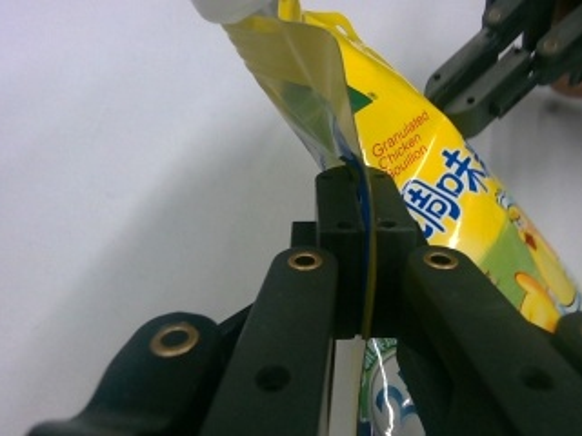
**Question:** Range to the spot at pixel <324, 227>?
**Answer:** 86 millimeters

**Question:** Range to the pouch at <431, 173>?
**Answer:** 113 millimeters

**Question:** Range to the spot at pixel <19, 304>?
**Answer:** 157 millimeters

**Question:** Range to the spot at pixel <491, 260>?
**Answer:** 98 millimeters

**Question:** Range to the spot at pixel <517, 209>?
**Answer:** 116 millimeters

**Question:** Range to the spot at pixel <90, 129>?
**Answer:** 217 millimeters

